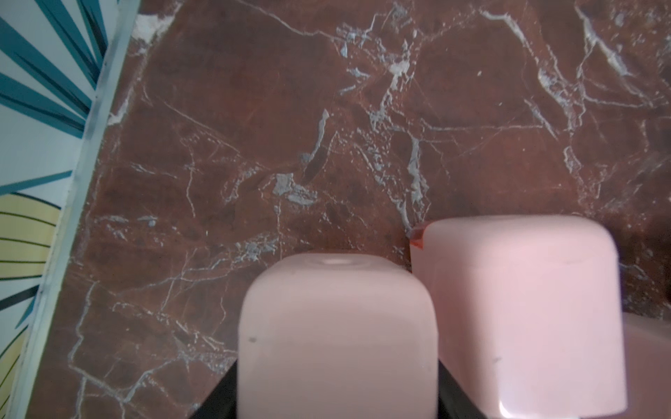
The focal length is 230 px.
Tell me how far into the scene the pink pencil sharpener near (338, 336) sits, measured from the camera. I need it in metres. Leave out the unit. 0.058
Is the distance from the camera to point (510, 99) smaller than the distance from the camera to point (526, 316)? Yes or no? No
What's the range from the camera to point (81, 94)? I need it in metres. Leave out the unit. 0.209
Of the two, point (343, 36) and point (66, 57), which one is farther back? point (66, 57)
depth of point (212, 124)
I need it in metres. Leave out the unit. 0.165
Along the viewing direction, how far away is point (100, 292)? I need it in metres. Leave out the unit. 0.162
